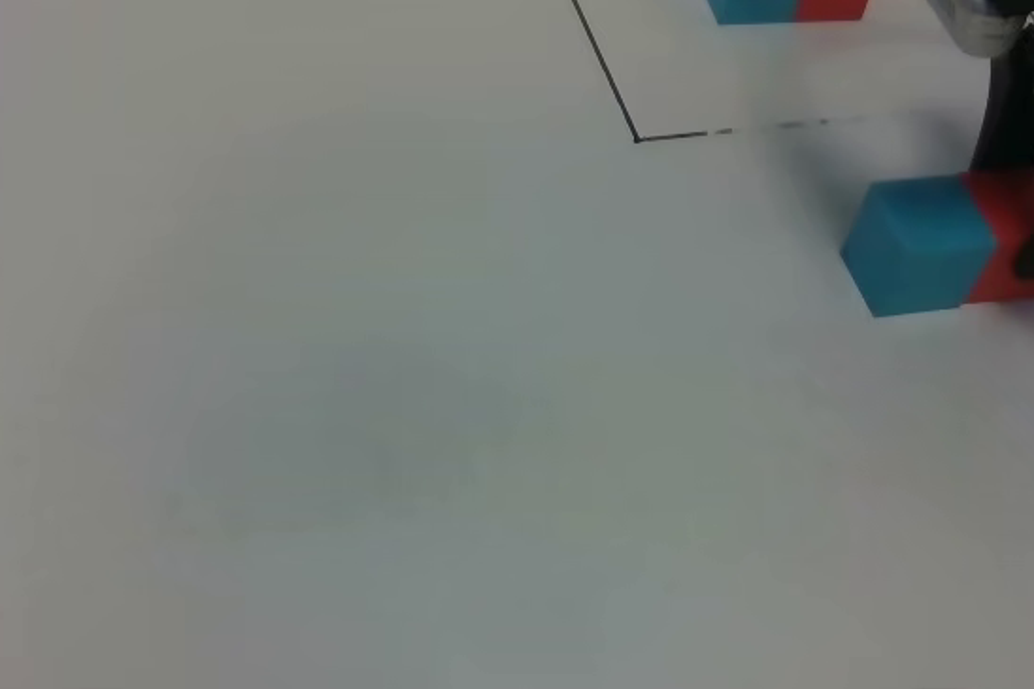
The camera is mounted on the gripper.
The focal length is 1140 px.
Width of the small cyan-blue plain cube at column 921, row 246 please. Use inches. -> 2.3 in
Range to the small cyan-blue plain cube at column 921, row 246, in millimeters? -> 442 mm
